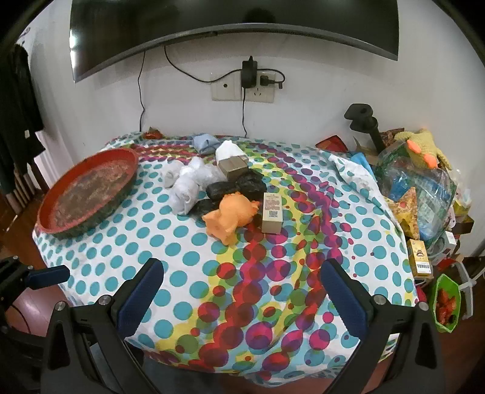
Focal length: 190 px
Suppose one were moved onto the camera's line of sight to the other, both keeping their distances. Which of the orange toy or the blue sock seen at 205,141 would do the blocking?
The orange toy.
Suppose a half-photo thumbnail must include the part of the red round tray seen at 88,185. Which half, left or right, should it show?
Left.
